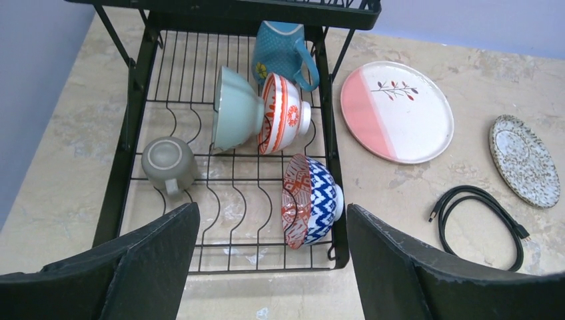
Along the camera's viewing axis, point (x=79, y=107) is 442 mm out.
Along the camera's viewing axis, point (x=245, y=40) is 529 mm out.
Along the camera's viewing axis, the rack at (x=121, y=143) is 360 mm out.
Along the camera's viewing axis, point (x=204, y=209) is 404 mm out.
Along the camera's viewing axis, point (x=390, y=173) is 468 mm out.
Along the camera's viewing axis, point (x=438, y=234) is 437 mm out.
